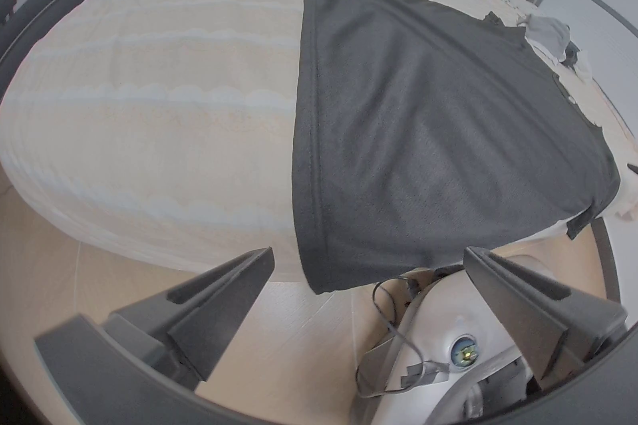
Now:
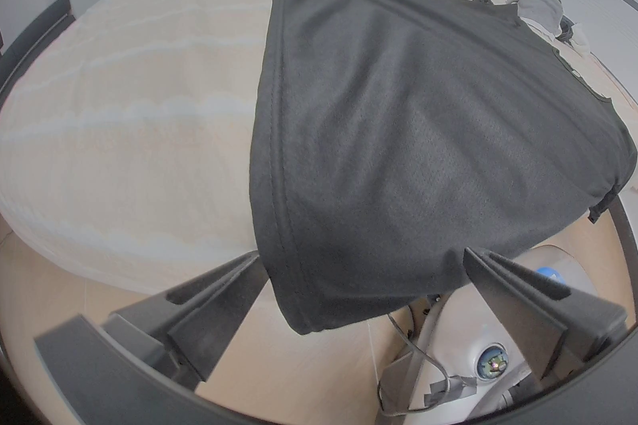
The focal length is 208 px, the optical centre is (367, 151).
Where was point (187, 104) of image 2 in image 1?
[235, 95]
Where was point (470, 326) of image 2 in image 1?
[447, 317]
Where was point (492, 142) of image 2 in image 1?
[478, 155]
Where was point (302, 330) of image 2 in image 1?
[315, 287]
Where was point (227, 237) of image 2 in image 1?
[270, 206]
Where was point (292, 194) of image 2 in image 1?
[324, 178]
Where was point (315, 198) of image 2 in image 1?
[341, 182]
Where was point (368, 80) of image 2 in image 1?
[386, 95]
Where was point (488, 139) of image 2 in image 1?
[475, 152]
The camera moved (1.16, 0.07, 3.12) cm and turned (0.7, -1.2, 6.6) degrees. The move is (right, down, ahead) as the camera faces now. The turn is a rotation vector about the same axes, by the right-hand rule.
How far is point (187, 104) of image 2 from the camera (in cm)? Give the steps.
Match in image 1: (235, 95)
Lens distortion: too large to triangulate
Depth by eye: about 9.1 cm
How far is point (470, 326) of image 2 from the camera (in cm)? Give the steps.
Match in image 1: (447, 317)
Lens distortion: too large to triangulate
Depth by eye: about 19.6 cm
